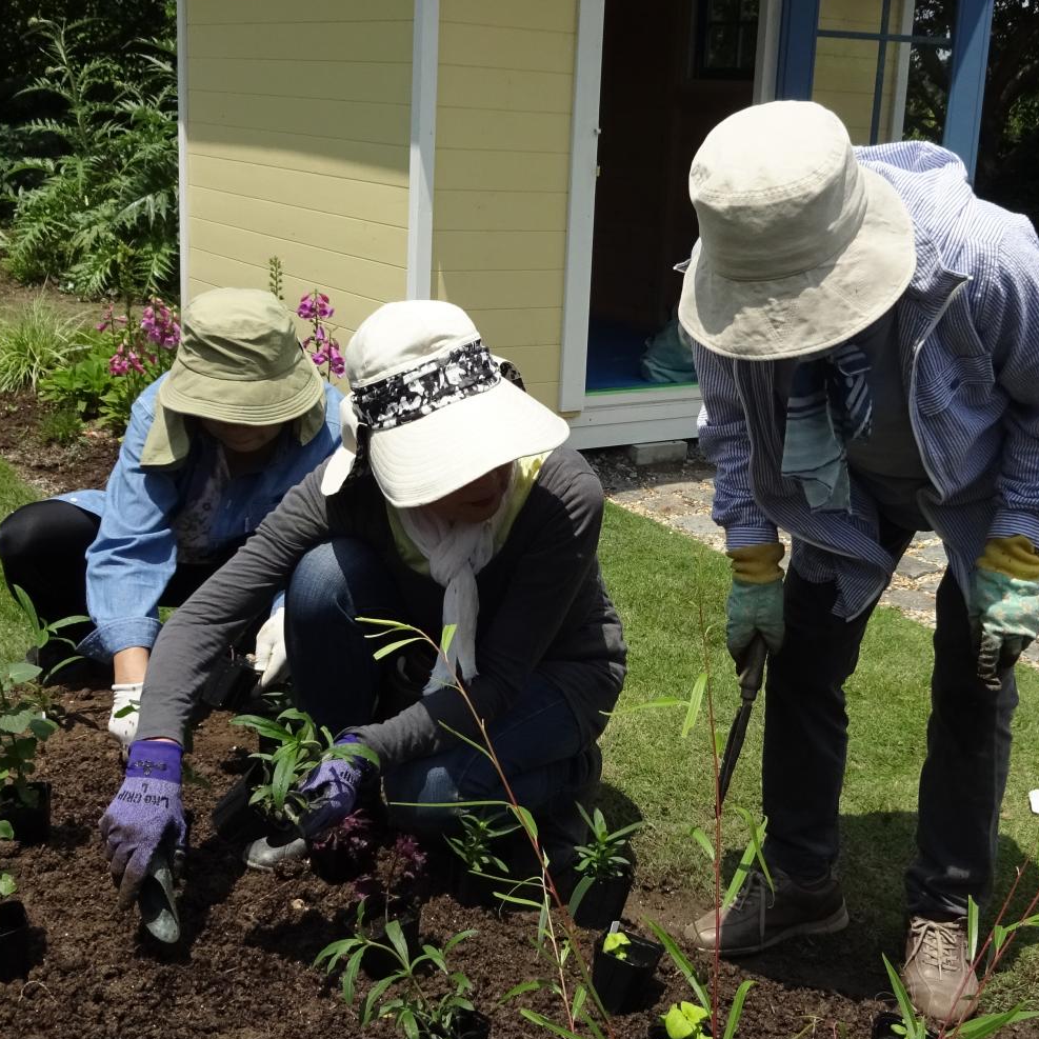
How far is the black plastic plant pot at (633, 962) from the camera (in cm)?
247.7
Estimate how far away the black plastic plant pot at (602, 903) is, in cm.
271.3
